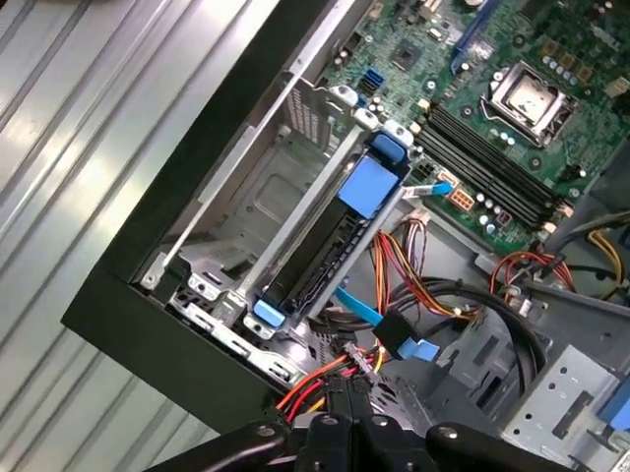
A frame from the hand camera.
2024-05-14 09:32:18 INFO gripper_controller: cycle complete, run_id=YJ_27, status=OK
Estimate the distance from the camera to the surface at <220, 229>. (in cm) Reply in plain English.
=> The camera sees the surface at <220, 229> at a depth of 36.4 cm.
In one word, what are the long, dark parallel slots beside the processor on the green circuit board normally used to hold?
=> Memory
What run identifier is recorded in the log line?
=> The run identifier is YJ_27.
Is it the surface at <324, 247> or the surface at <478, 347> that's closer to the camera? Reply in plain English.
=> Checking the surface at <324, 247> against the surface at <478, 347>, the one with less depth is the surface at <324, 247>.
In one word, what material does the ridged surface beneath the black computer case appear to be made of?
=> Metal
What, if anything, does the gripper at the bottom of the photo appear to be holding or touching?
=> The gripper appears to be at a bundle of red, orange and yellow cables.
